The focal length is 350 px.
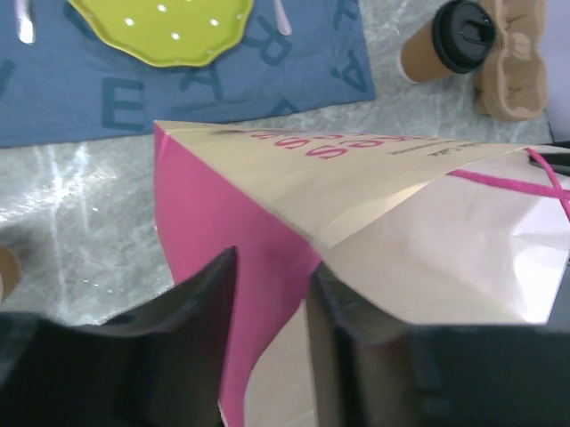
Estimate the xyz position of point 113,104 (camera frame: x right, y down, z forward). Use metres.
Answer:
(-0.182, -0.119, 0.370)

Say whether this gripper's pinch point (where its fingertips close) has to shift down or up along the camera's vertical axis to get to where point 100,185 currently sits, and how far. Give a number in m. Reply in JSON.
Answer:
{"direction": "up", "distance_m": 0.050}

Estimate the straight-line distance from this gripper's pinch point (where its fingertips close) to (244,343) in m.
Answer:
0.040

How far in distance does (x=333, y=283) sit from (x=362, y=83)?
1.436ft

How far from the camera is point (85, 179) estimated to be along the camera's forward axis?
0.366 meters

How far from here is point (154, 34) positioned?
1.238 ft

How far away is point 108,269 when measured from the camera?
376 millimetres

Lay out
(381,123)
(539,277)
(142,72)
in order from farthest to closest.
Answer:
(381,123) > (142,72) > (539,277)

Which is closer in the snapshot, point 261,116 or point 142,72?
point 142,72

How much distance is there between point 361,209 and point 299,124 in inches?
13.73

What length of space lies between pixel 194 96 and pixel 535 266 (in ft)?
1.206

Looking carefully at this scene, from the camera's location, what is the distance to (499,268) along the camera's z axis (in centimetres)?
26.8

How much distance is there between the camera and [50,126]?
35.0 centimetres

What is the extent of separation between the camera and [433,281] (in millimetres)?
284

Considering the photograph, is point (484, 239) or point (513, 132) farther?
point (513, 132)

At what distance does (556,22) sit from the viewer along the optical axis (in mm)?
586

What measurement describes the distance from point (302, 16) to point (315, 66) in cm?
6.4

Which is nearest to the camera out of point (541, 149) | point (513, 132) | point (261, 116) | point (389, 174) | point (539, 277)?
point (389, 174)

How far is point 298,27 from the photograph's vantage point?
0.443 metres

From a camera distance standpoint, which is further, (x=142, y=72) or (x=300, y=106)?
(x=300, y=106)

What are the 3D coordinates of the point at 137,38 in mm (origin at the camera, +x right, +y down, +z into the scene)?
(-157, -191, 371)

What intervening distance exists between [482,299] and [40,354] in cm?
30.9

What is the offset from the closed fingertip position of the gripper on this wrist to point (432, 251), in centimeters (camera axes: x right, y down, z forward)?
(12.9, 1.2, 14.0)

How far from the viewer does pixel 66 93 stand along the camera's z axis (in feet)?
1.164

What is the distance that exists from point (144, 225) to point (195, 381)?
0.336 m

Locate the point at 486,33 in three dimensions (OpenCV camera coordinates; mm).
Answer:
(252, -227, 428)

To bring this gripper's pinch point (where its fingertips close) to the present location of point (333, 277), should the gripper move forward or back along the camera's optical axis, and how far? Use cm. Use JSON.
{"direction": "back", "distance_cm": 3.9}
